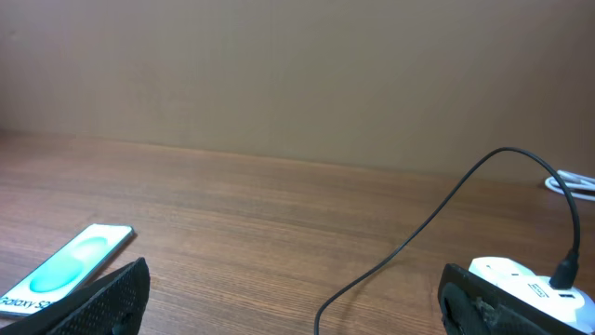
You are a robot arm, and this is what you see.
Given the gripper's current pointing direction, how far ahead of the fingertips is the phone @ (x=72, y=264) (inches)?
Roughly 7.7 inches.
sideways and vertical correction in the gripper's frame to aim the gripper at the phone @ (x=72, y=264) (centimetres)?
Left: 26.0 centimetres; down: 17.8 centimetres.
